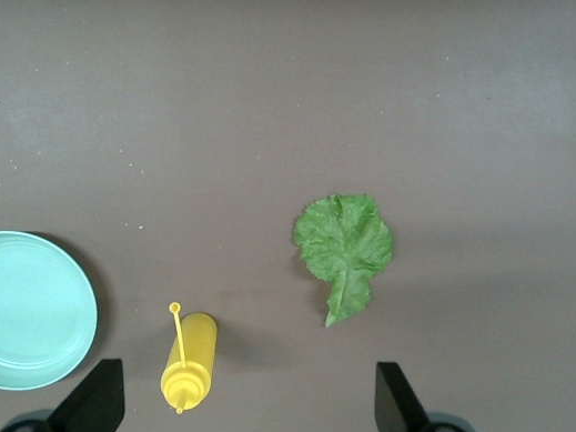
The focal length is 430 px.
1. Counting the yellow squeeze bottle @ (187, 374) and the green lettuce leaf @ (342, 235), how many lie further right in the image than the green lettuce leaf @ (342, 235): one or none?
none
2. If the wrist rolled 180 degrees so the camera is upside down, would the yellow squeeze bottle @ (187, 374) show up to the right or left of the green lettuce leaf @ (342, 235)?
right
